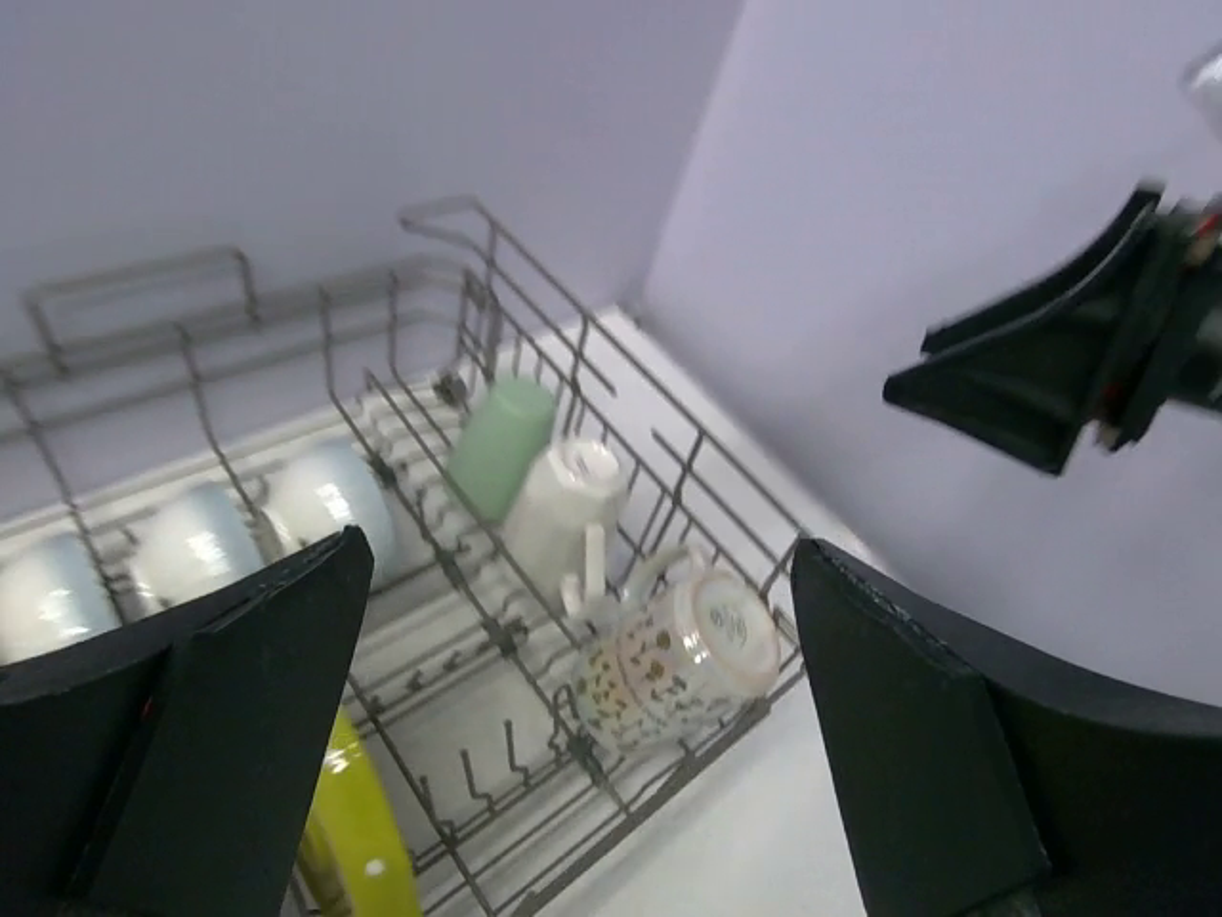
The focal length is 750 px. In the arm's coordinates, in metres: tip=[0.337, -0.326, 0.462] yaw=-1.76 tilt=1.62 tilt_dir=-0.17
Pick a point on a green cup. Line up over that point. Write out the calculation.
Green cup: at (506, 430)
Where the gripper would land: below the image
Offset right in the image ≈ -0.001 m
Offset up in the image ≈ 0.312 m
Image right, in the arm's axes = (cos(yaw), sin(yaw)) = (cos(-1.76), sin(-1.76)) = (-0.188, -0.982)
Image up, in the arm's axes = (-sin(yaw), cos(yaw)) = (0.982, -0.188)
Move = offset right × image right + offset up × image up = -0.001 × (-0.188, -0.982) + 0.312 × (0.982, -0.188) = (0.307, -0.058) m
Goal = tip + move = (0.337, -0.326) + (0.307, -0.058) = (0.644, -0.384) m
Length of the move = √(0.307² + (-0.058)²) = 0.312 m
Lined up before the move (within 0.02 m)? 0.312 ≥ 0.02, so no
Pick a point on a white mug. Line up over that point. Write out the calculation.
White mug: at (197, 549)
Where the gripper would land: below the image
Offset right in the image ≈ -0.178 m
Offset up in the image ≈ 0.179 m
Image right, in the arm's axes = (cos(yaw), sin(yaw)) = (cos(-1.76), sin(-1.76)) = (-0.188, -0.982)
Image up, in the arm's axes = (-sin(yaw), cos(yaw)) = (0.982, -0.188)
Move = offset right × image right + offset up × image up = -0.178 × (-0.188, -0.982) + 0.179 × (0.982, -0.188) = (0.209, 0.141) m
Goal = tip + move = (0.337, -0.326) + (0.209, 0.141) = (0.546, -0.185) m
Length of the move = √(0.209² + 0.141²) = 0.252 m
Lined up before the move (within 0.02 m)? 0.252 ≥ 0.02, so no
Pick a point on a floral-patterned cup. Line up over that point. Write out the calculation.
Floral-patterned cup: at (690, 654)
Where the gripper would land: below the image
Offset right in the image ≈ 0.119 m
Offset up in the image ≈ 0.123 m
Image right, in the arm's axes = (cos(yaw), sin(yaw)) = (cos(-1.76), sin(-1.76)) = (-0.188, -0.982)
Image up, in the arm's axes = (-sin(yaw), cos(yaw)) = (0.982, -0.188)
Move = offset right × image right + offset up × image up = 0.119 × (-0.188, -0.982) + 0.123 × (0.982, -0.188) = (0.098, -0.140) m
Goal = tip + move = (0.337, -0.326) + (0.098, -0.140) = (0.435, -0.466) m
Length of the move = √(0.098² + (-0.140)²) = 0.171 m
Lined up before the move (within 0.02 m)? 0.171 ≥ 0.02, so no
